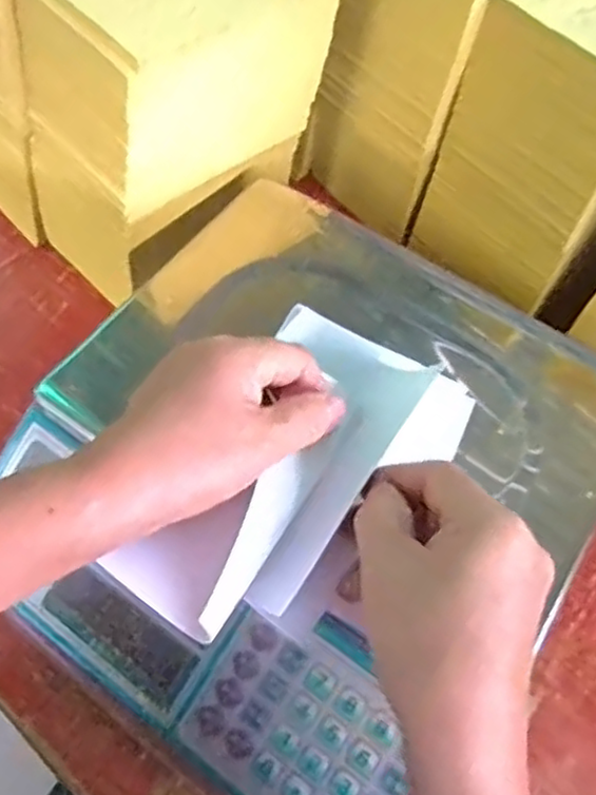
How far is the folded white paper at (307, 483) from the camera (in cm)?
36.9
